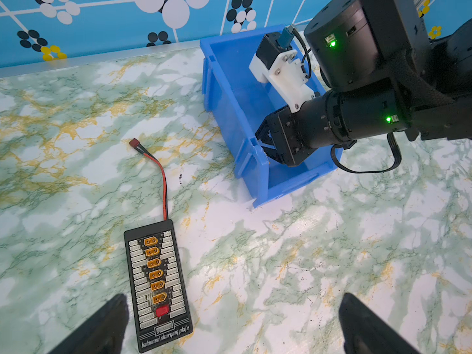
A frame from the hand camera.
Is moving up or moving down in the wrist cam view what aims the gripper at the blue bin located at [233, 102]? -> Up.
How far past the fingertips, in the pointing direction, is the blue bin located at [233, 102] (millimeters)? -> Around 245 mm.
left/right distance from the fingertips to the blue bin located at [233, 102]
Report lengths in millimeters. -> Right: 8 mm.
